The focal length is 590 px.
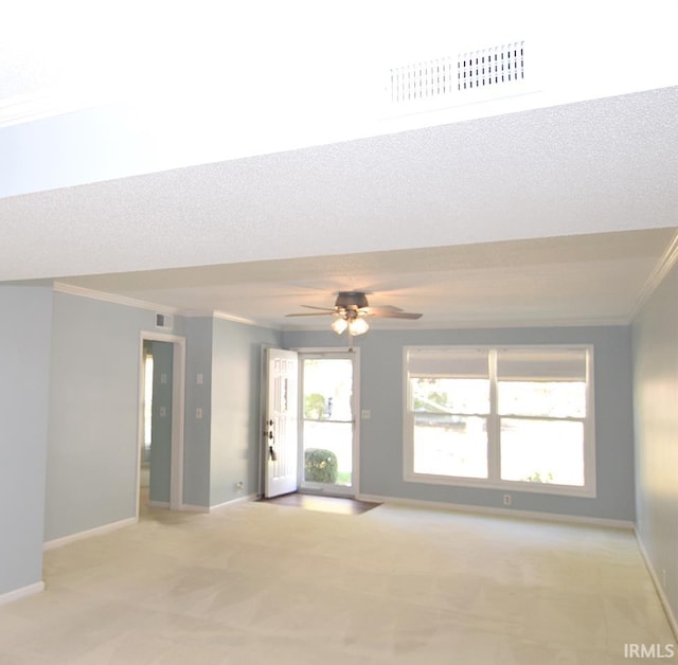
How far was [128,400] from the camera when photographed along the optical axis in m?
6.09

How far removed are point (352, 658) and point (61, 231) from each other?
2.67 metres

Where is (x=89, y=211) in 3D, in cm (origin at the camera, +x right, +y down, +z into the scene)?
(-86, -42, 204)

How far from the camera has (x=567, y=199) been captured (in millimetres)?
1842

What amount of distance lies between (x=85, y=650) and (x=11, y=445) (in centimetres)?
145

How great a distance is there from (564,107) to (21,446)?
407 cm

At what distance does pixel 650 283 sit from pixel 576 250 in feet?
4.41

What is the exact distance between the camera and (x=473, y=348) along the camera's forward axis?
744 cm

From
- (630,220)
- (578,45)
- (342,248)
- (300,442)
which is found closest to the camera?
(578,45)

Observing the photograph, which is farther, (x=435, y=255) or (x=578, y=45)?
(x=435, y=255)

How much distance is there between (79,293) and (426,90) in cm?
494

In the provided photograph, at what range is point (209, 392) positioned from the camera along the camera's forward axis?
6.93m

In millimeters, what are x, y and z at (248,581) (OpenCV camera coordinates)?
(-686, 1890, 4492)

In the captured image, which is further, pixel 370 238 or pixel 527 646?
pixel 527 646

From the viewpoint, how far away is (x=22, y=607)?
3.90 m

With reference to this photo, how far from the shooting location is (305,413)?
848cm

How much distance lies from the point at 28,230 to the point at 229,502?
5.41m

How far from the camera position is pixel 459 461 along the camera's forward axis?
7.45 metres

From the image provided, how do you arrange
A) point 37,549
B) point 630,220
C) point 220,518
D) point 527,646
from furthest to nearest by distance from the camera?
point 220,518 > point 37,549 > point 527,646 > point 630,220

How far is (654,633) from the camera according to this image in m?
3.65

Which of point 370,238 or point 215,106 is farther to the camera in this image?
point 370,238

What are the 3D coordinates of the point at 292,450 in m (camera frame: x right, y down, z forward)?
(-0.64, 1.64, 8.26)

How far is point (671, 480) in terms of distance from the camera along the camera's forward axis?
3.71 metres
